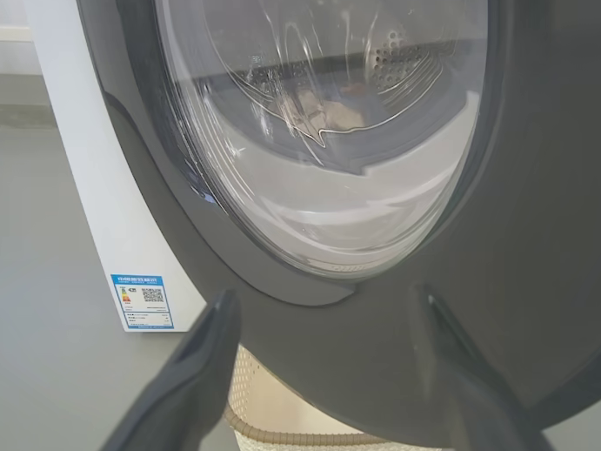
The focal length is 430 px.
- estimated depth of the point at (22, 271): 0.74 m
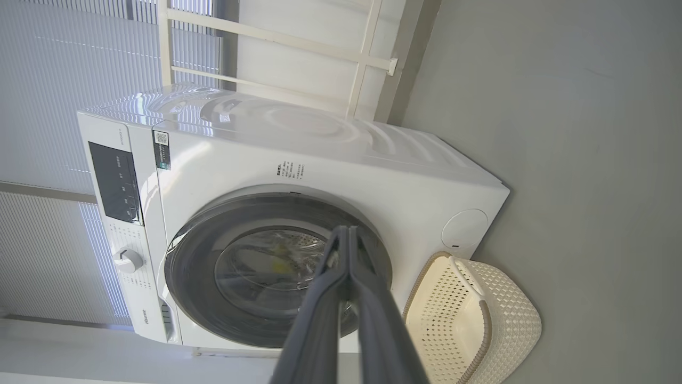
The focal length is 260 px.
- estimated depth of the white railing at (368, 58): 1.01 m
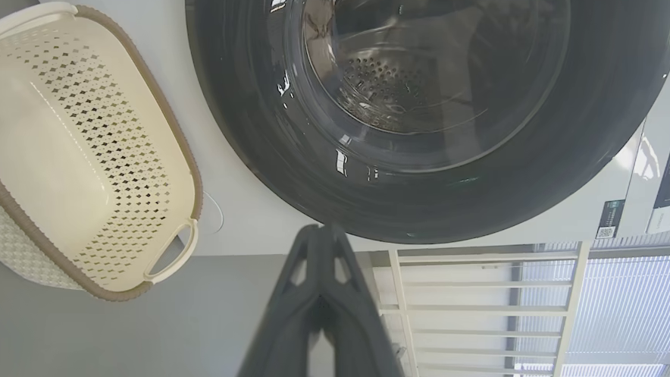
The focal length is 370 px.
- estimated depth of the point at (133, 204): 0.52 m
